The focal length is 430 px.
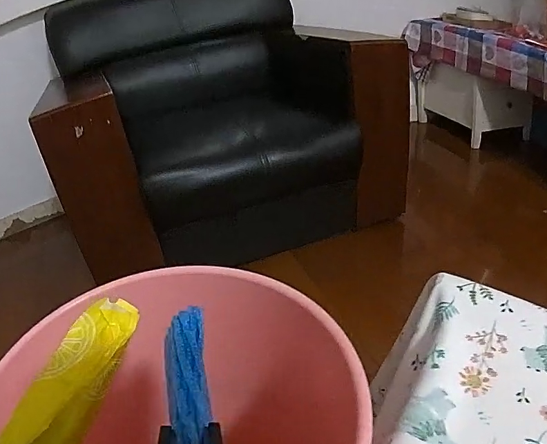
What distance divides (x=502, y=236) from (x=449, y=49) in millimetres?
914

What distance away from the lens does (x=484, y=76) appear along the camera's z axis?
153.5 centimetres

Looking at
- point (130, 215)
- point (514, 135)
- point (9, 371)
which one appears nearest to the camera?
point (9, 371)

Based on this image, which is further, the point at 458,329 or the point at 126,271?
the point at 126,271

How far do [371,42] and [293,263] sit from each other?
2.024 feet

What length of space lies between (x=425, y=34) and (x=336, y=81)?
1.023 m

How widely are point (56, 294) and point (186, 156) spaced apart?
0.593 m

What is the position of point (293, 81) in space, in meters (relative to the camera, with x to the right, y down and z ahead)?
(0.073, -0.438, 1.264)

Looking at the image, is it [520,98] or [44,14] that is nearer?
[44,14]

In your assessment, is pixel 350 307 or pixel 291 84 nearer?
pixel 350 307

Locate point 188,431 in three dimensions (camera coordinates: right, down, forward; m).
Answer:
(-0.023, 0.058, 0.107)

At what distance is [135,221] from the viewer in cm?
94.1

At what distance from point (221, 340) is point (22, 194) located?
1551 mm

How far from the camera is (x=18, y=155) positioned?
1.419 meters

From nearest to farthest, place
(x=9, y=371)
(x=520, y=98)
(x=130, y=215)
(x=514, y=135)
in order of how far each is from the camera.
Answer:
(x=9, y=371) < (x=130, y=215) < (x=520, y=98) < (x=514, y=135)

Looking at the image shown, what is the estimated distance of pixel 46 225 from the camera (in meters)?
1.519

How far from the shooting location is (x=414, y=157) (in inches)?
66.79

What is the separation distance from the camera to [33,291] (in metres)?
1.154

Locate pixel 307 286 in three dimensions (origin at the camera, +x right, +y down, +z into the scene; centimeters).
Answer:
(8.6, 15.8, 105.1)

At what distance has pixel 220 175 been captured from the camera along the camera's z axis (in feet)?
3.117

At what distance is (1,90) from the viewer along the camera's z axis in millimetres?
1277

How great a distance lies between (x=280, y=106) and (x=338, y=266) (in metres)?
0.477

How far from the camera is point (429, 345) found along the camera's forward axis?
0.247m
